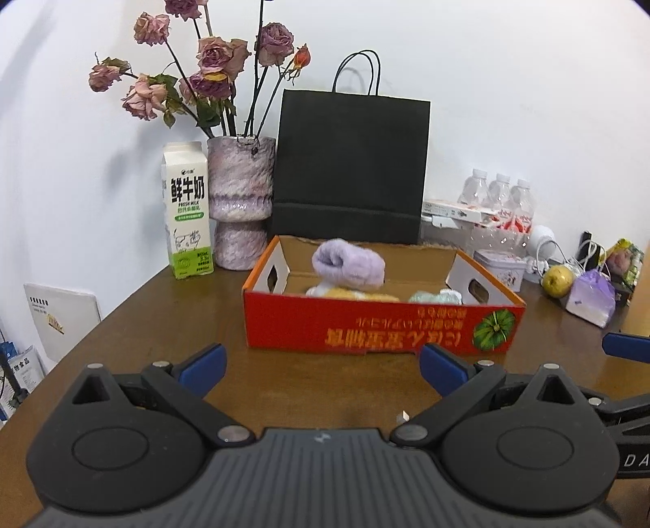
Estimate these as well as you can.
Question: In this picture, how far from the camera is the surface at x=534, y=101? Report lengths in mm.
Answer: approx. 500 millimetres

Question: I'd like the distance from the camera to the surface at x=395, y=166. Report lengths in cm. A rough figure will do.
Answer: approx. 47 centimetres

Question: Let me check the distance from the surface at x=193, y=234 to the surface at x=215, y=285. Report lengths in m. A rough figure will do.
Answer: approx. 0.09 metres

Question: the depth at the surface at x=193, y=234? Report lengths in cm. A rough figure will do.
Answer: approx. 48 centimetres

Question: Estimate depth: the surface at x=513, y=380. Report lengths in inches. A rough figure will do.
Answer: approx. 3 inches

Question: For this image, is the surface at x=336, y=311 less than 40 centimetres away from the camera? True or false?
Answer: true

